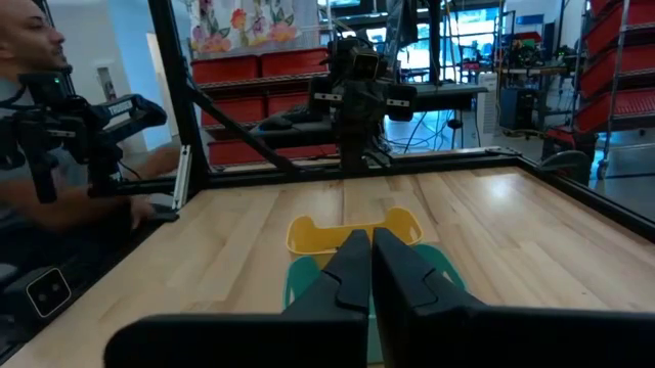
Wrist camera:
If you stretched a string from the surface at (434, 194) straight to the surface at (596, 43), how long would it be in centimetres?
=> 317.7
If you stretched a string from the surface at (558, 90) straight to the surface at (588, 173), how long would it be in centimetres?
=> 406.6
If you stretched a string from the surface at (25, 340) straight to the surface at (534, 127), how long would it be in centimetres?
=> 477.1
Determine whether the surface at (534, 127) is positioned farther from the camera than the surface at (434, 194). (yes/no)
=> yes
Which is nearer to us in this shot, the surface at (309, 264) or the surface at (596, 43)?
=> surface at (309, 264)
